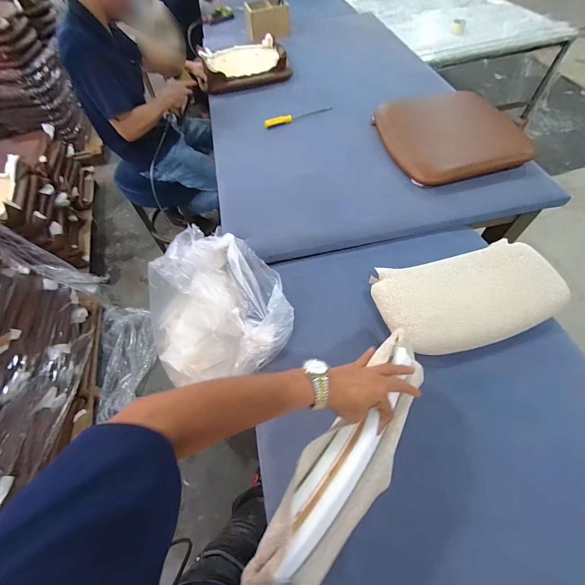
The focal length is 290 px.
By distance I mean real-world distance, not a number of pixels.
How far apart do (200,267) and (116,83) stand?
70.2 cm

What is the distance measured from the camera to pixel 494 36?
189.0cm

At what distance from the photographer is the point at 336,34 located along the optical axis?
5.480 feet

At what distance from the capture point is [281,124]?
1.181 metres

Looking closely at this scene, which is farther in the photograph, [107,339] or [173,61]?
[173,61]

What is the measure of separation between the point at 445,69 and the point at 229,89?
1.450 metres

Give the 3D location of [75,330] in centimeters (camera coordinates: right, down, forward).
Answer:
(-102.5, 17.9, 137.2)

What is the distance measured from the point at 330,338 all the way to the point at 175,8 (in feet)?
7.934

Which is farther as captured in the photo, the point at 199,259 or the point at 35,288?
the point at 35,288

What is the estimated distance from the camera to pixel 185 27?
1986 millimetres

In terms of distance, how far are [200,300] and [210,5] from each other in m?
2.191

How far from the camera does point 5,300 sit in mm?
1141

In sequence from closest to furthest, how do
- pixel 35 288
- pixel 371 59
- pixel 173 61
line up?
pixel 35 288, pixel 371 59, pixel 173 61

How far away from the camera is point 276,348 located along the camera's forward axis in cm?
70.1

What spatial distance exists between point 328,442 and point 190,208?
4.575 ft

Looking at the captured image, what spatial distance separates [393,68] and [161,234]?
1.642 meters

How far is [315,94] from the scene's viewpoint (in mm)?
1349

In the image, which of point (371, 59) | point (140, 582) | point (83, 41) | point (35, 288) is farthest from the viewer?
point (371, 59)

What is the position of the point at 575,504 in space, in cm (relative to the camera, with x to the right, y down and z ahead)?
(53.8, 40.3, 55.1)

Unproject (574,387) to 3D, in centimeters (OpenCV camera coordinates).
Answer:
(61.0, 20.5, 62.8)

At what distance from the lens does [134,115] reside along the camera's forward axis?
3.708 feet

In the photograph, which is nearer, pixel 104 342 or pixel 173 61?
pixel 104 342

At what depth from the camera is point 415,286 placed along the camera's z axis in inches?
28.01
